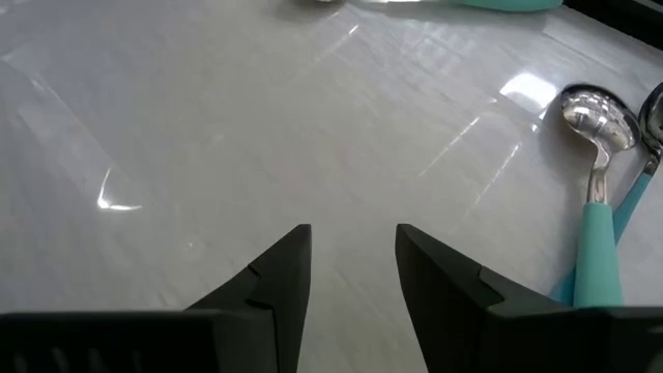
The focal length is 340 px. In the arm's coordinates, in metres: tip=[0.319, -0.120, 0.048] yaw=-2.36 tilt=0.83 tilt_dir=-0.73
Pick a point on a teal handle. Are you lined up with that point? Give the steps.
Teal handle: at (597, 273)
Spot straight below the gripper: (361, 277)
Offset right in the image ≈ 0.099 m
Offset up in the image ≈ -0.002 m
Image right, in the arm's axes = (cos(yaw), sin(yaw)) = (cos(-2.36), sin(-2.36)) = (-0.710, -0.704)
Image up, in the arm's axes = (-sin(yaw), cos(yaw)) = (0.704, -0.710)
Move = offset right × image right + offset up × image up = 0.099 × (-0.710, -0.704) + (-0.002) × (0.704, -0.710) = (-0.072, -0.068) m
Target = tip + move = (0.319, -0.120) + (-0.072, -0.068) = (0.247, -0.188) m
Distance to move = √((-0.072)² + (-0.068)²) = 0.099 m
Lined up (within 0.02 m)? 0.099 ≥ 0.02, so no
